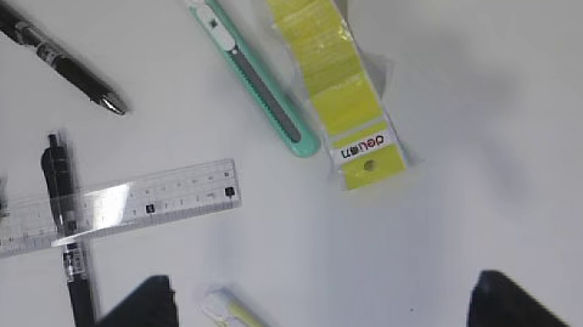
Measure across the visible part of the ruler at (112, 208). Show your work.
True size ~ 3.0 cm
Opposite edges: (107, 185), (117, 231)
Size in pixels = sqrt((117 - 107)**2 + (231 - 185)**2) = 47 px
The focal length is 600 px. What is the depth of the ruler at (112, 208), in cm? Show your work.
Distance from the camera = focal length * true size / size in pixels = 600 * 3.0 / 47 = 38.3 cm
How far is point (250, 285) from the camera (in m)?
0.35
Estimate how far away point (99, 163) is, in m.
0.38
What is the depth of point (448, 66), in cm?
33.4
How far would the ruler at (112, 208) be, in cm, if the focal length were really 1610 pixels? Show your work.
Distance from the camera = focal length * true size / size in pixels = 1610 * 3.0 / 47 = 102.8 cm
